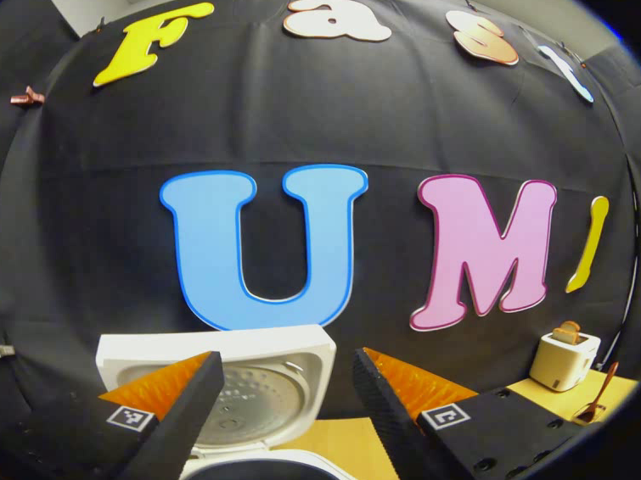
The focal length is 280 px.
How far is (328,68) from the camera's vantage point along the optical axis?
0.41m

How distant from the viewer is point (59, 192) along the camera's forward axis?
0.37 metres

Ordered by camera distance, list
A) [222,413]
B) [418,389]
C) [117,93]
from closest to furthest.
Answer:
[418,389]
[222,413]
[117,93]

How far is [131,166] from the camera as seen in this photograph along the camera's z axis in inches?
15.28

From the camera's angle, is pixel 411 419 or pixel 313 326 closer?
pixel 411 419

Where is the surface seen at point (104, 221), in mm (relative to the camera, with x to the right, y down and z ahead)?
(-403, -37, 392)

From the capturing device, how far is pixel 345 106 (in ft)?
1.35

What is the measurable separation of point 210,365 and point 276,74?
19.71 inches

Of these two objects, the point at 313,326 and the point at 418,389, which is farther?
the point at 313,326

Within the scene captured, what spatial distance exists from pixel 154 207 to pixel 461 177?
0.52 m

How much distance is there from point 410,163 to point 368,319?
0.30 meters

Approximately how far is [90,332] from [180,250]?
34.3 cm

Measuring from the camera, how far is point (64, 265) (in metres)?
0.38

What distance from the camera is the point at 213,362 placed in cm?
12.7

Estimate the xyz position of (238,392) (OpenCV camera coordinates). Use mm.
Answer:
(-80, 182, 234)

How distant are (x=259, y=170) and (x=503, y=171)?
0.44 metres

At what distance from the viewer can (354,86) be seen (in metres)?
0.41

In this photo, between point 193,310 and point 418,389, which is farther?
point 193,310

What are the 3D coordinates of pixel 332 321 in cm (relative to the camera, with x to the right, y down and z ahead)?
(2.2, 15.5, 43.7)

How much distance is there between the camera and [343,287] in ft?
1.40

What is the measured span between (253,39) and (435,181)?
464 millimetres

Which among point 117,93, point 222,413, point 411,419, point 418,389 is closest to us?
point 411,419

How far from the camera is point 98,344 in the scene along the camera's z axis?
0.41 m
